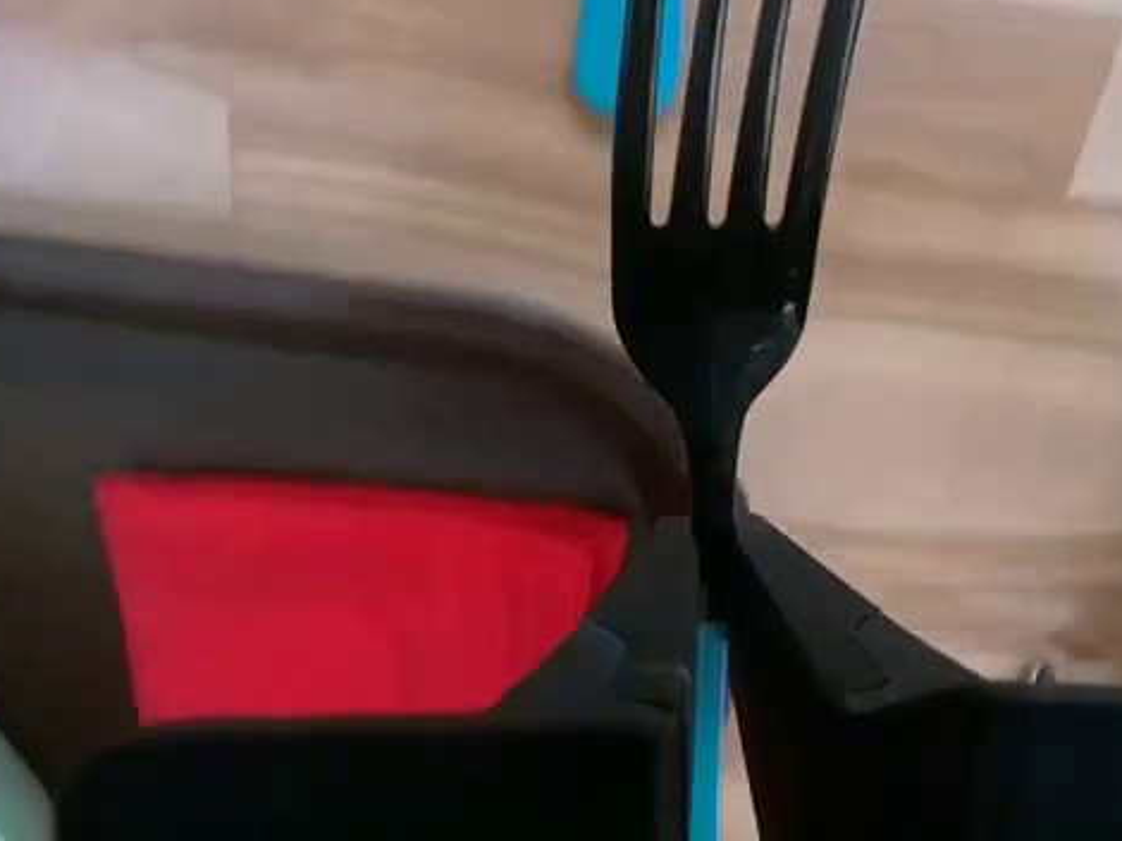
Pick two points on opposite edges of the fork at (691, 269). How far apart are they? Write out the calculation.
Real size ≈ 2.7 cm
Edges: (611, 259), (810, 284)
Size in pixels = sqrt((810 - 611)^2 + (284 - 259)^2) = 201 px
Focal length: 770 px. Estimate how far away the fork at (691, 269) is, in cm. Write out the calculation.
Depth = focal length * real size / size in pixels = 770 * 2.7 / 201 = 10.3 cm
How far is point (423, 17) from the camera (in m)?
0.15
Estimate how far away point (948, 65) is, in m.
0.16
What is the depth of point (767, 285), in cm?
10.2
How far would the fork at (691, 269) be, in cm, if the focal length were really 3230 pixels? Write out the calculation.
Depth = focal length * real size / size in pixels = 3230 * 2.7 / 201 = 43.4 cm
